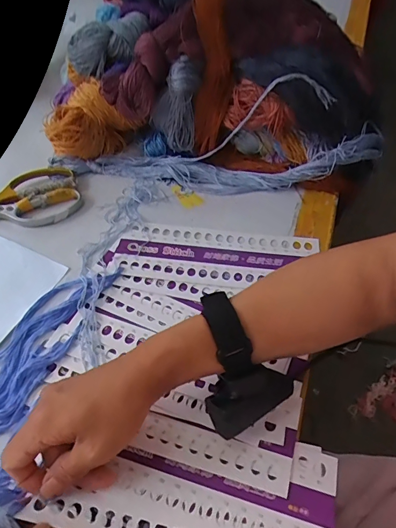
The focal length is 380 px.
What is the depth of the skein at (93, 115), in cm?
55.4
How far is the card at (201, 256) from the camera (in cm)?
46.2
